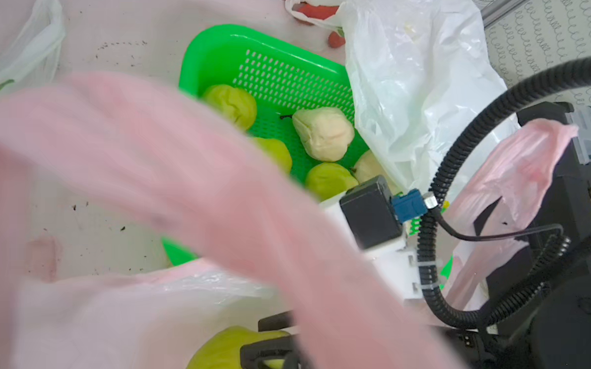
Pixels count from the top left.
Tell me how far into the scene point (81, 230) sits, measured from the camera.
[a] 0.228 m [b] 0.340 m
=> b
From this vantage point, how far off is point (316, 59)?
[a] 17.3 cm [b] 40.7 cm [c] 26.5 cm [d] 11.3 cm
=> b
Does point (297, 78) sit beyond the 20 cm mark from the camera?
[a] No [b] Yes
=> b
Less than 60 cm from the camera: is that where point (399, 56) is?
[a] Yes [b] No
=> a
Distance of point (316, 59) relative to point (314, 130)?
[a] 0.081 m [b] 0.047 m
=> a
